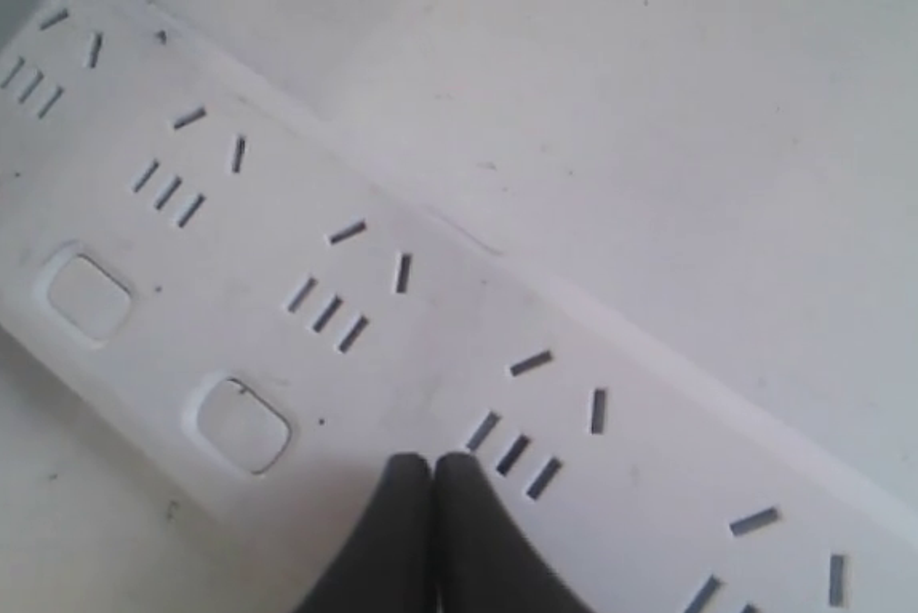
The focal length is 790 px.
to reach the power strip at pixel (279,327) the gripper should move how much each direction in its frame left 3 centimetres, up 2 centimetres, forward 4 centimetres
